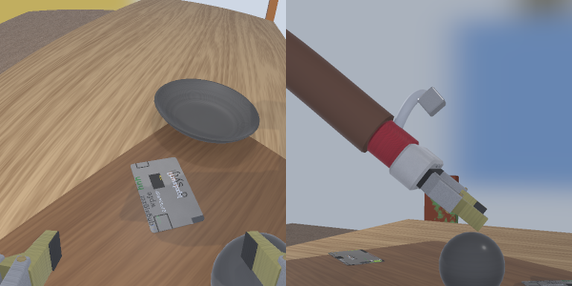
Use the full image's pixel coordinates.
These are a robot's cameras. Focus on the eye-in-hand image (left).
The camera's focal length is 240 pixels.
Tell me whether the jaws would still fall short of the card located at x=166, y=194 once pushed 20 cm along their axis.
no
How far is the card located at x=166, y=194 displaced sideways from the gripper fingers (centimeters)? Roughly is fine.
right: 2 cm
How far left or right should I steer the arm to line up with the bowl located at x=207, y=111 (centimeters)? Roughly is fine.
right: 9 cm
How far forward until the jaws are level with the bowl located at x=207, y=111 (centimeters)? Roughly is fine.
23 cm
